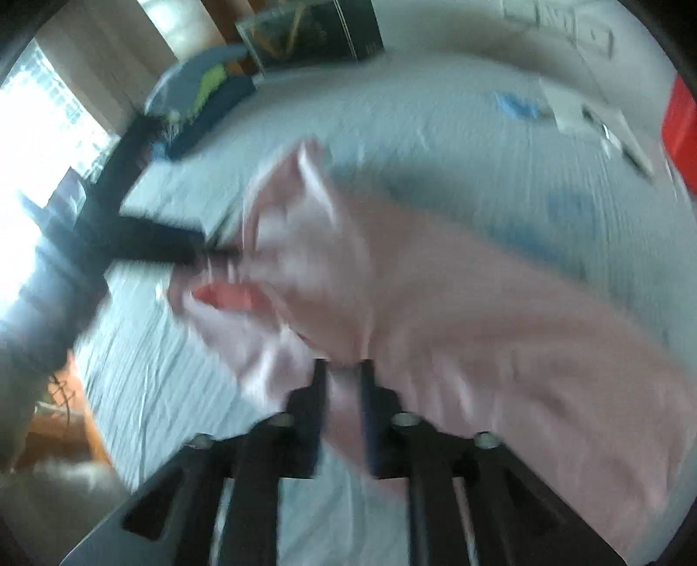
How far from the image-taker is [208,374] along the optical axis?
0.196 m

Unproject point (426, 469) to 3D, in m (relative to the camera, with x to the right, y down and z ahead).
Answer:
(0.021, 0.044, 0.057)

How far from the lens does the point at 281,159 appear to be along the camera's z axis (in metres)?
0.231

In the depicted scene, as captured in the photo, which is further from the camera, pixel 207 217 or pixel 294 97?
pixel 294 97

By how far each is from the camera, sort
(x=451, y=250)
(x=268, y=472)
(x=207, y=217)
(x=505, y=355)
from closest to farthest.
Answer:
(x=268, y=472) < (x=505, y=355) < (x=451, y=250) < (x=207, y=217)

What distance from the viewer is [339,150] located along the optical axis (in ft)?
0.856

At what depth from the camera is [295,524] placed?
13.3cm

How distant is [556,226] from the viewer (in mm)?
166

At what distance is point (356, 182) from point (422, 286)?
0.121m

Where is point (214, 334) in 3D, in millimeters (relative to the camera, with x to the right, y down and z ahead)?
(-100, 29, 191)

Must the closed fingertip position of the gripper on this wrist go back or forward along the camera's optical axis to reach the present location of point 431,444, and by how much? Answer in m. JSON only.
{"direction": "back", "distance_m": 0.062}

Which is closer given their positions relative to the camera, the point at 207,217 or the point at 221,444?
the point at 221,444

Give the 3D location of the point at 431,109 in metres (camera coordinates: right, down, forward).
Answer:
(0.106, -0.231, 0.260)

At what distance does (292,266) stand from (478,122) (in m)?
0.264

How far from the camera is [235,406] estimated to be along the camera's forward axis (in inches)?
7.05

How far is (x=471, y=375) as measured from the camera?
0.143m

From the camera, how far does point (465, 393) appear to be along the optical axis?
0.140 meters

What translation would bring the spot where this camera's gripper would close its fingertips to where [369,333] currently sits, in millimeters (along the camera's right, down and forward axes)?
(15, -13, 40)

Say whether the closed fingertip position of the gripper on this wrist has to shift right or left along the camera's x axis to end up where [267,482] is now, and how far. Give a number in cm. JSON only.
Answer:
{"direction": "left", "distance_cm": 2.0}

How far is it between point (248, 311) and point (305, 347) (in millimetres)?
51

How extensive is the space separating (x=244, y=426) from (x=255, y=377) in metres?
0.041

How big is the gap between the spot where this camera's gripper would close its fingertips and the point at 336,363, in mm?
34

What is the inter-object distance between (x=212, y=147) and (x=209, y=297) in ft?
1.071

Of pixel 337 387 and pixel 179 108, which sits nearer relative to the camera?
pixel 337 387

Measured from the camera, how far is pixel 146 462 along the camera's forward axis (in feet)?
0.577

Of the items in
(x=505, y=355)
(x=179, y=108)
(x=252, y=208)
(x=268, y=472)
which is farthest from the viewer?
(x=179, y=108)

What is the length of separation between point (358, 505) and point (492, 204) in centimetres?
24.2
